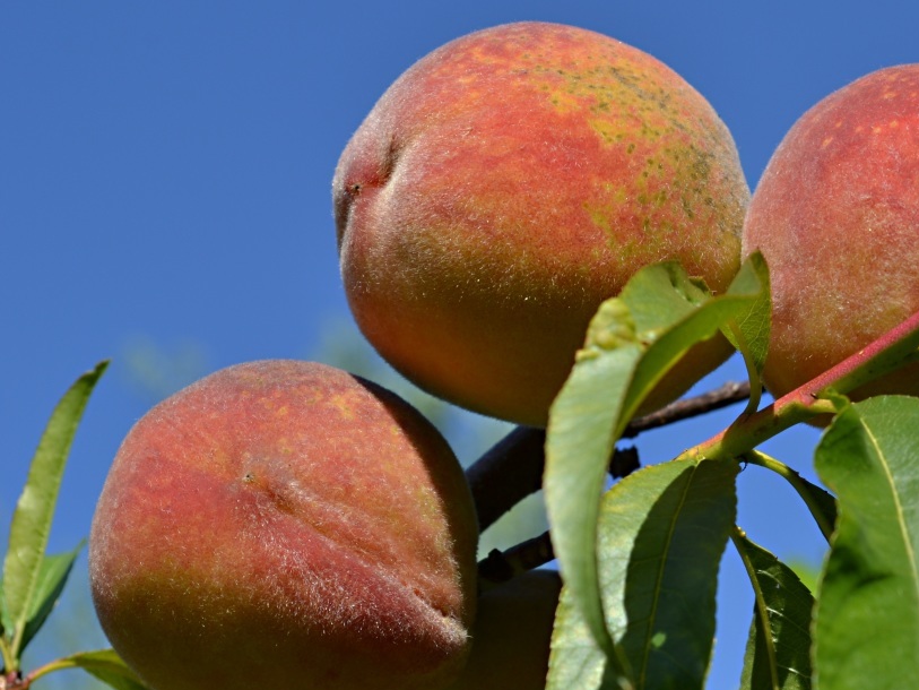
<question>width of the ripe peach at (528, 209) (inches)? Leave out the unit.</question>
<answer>2.9</answer>
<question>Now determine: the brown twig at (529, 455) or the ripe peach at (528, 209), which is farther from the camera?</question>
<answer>brown twig</answer>
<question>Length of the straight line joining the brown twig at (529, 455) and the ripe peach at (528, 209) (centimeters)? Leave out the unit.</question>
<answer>6.8</answer>
